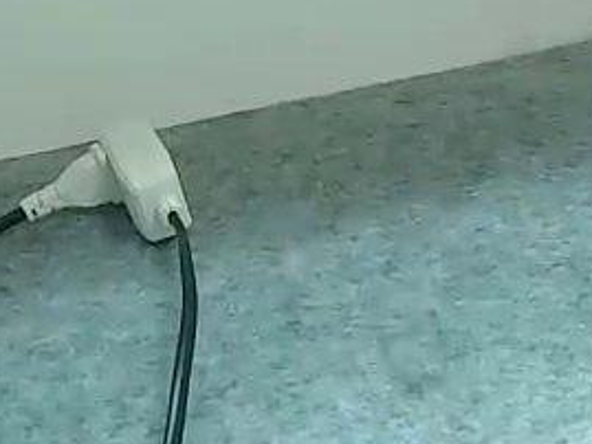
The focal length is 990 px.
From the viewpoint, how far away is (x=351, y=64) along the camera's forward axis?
1.511 ft

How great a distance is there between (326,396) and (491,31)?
0.236m

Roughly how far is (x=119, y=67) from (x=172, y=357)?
16.7 cm

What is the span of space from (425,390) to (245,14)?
209mm

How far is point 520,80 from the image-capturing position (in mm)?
454

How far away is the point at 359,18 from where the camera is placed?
0.451 meters

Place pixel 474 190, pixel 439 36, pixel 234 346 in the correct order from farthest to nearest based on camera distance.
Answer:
1. pixel 439 36
2. pixel 474 190
3. pixel 234 346

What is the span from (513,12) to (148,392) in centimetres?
26.1

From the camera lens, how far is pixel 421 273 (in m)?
0.341

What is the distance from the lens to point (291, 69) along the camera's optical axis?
0.455 meters

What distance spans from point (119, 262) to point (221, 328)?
59 millimetres

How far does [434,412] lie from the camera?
0.284 meters

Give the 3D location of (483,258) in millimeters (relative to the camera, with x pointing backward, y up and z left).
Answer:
(-345, -13, -63)

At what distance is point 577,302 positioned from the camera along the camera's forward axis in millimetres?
321

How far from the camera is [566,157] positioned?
0.397 m

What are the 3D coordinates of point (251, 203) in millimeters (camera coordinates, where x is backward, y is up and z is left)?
(-389, 7, 17)

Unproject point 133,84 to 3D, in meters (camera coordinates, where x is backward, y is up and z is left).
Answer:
(-0.440, 0.060, 0.071)

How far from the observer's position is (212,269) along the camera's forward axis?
0.354 metres

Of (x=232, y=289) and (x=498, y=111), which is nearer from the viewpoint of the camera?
(x=232, y=289)

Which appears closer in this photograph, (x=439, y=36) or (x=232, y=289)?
(x=232, y=289)

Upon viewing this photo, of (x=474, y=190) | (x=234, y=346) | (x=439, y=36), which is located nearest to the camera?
(x=234, y=346)

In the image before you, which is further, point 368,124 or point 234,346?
point 368,124

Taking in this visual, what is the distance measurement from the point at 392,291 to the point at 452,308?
0.069ft
